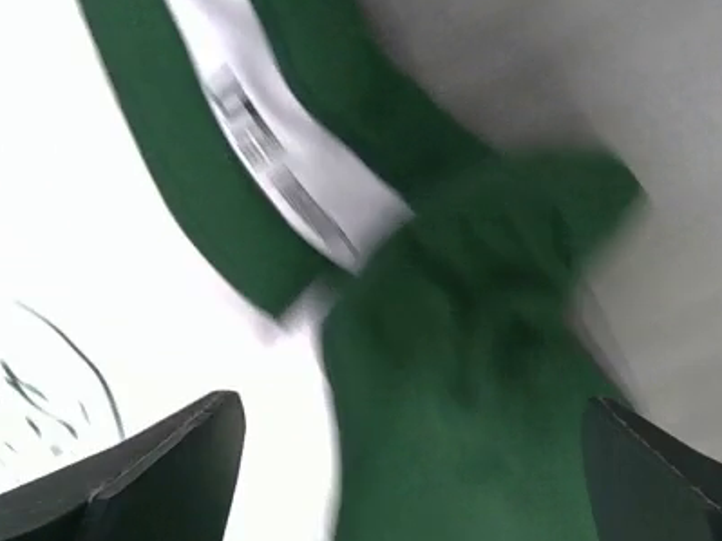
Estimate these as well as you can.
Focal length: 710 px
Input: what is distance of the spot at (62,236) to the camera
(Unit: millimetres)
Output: Somewhere near 224 mm.
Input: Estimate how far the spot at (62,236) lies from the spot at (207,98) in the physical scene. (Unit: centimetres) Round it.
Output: Looks like 7 cm.
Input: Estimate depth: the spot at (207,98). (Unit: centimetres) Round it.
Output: Roughly 19 cm from the viewpoint.
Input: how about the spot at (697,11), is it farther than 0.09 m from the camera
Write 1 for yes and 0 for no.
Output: 1
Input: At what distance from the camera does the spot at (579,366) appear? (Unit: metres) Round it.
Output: Close to 0.19 m.
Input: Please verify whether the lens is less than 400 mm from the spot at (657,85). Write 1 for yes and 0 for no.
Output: 1
